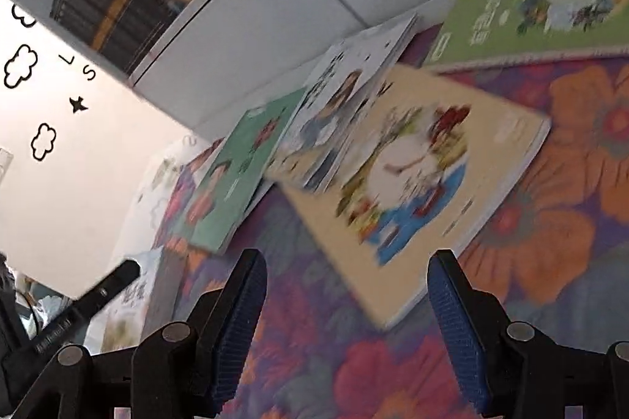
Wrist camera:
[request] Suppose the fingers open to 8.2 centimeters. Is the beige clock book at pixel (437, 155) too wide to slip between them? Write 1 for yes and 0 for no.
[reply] 1
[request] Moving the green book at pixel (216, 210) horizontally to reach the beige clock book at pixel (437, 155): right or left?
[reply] Right
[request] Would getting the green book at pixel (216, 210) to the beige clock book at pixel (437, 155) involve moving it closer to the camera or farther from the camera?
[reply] Closer
